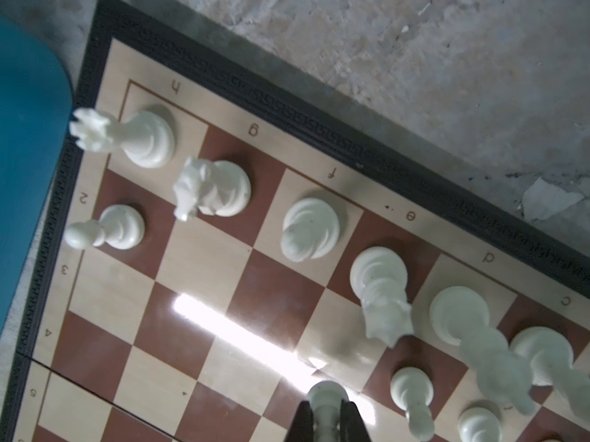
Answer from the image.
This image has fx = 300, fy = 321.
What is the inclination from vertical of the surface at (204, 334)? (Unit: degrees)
around 90 deg
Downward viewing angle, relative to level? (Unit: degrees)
around 76 deg
